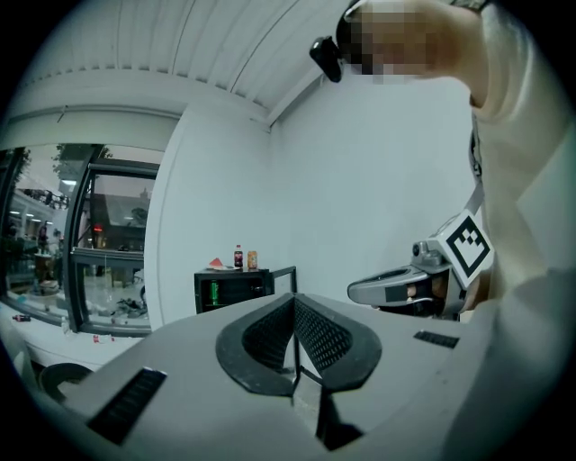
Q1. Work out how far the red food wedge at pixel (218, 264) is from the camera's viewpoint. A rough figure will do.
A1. 81 centimetres.

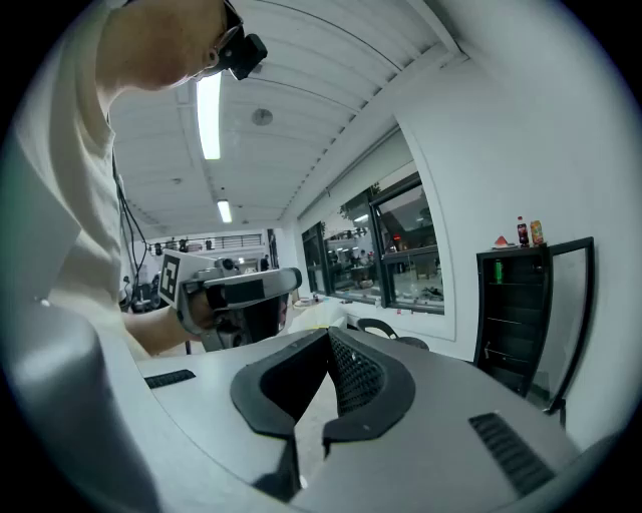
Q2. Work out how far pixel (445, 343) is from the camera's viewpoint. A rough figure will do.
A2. 105 centimetres.

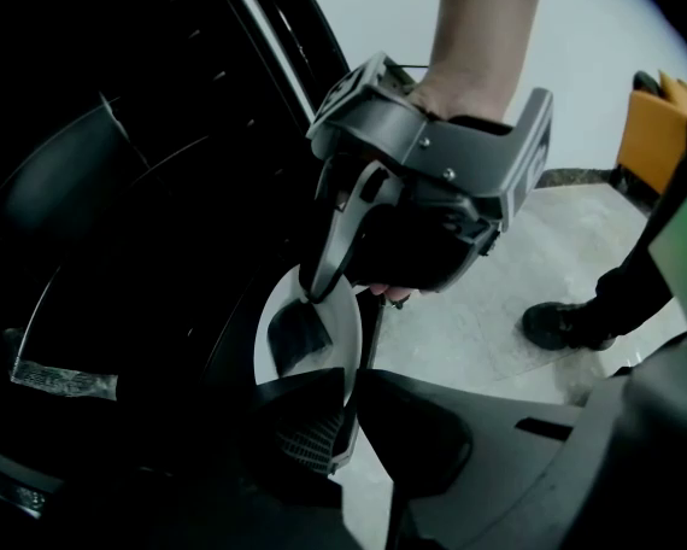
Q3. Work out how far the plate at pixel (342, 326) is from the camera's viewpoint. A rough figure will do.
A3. 11 centimetres.

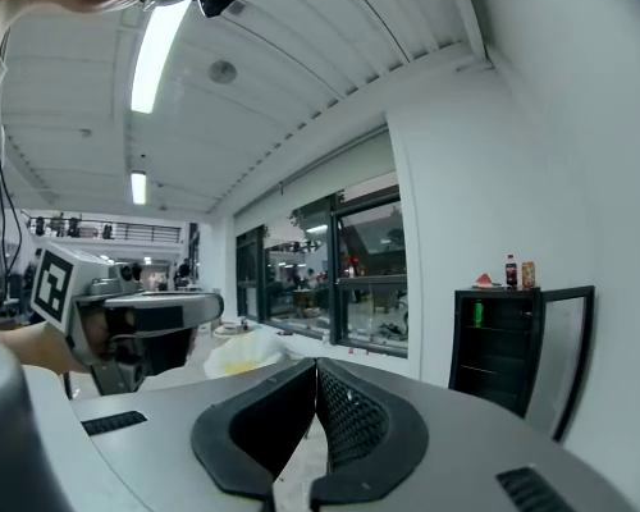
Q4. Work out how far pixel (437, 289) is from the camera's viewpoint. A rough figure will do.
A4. 115 centimetres.

